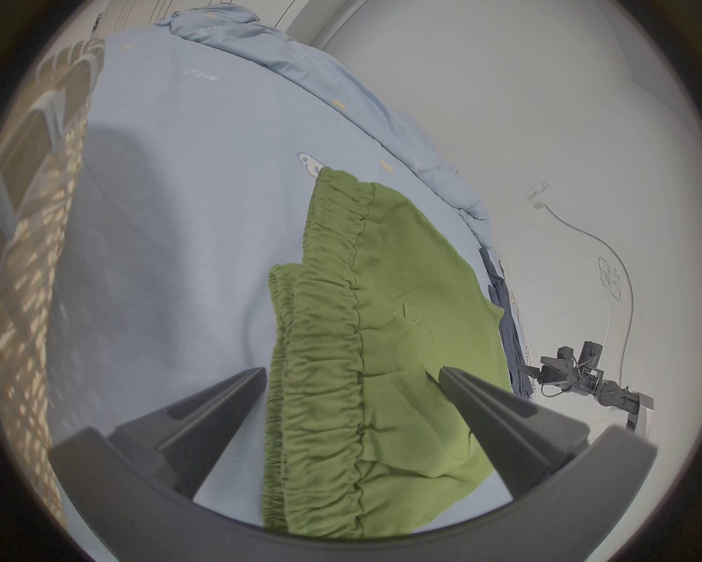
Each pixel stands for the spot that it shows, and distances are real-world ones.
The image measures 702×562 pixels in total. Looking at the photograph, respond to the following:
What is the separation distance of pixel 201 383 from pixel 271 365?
0.034m

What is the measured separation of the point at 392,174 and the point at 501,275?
0.913 m

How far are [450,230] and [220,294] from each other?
1.600 feet

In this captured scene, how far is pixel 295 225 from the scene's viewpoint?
0.425 feet

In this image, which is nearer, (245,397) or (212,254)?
(245,397)

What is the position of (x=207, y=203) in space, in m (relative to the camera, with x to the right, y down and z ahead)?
(-0.087, -0.047, 0.092)

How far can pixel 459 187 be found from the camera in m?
0.564

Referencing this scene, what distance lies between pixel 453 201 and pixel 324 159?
1.819ft

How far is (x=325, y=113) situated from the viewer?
26.3 centimetres

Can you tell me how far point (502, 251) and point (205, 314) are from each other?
4.403ft

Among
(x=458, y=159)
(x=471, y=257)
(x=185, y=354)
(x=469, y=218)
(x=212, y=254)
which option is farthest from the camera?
(x=458, y=159)

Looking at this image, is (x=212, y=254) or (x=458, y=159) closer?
(x=212, y=254)

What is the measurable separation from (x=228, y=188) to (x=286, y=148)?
8.9cm

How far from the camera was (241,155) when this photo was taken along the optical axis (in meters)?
0.120

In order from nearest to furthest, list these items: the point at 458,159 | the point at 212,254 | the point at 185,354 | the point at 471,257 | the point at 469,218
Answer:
the point at 185,354 < the point at 212,254 < the point at 471,257 < the point at 469,218 < the point at 458,159

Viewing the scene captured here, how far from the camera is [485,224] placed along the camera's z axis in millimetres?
710

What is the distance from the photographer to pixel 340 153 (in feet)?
0.731

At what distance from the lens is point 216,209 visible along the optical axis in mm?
95

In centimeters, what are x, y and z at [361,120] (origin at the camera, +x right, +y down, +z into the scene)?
(2.2, -35.5, 34.1)

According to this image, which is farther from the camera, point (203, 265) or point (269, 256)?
point (269, 256)

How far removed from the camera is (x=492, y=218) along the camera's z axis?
1.060 meters

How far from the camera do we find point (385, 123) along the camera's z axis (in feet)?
1.240

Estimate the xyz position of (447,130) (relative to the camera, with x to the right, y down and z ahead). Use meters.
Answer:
(0.647, -1.016, 0.980)
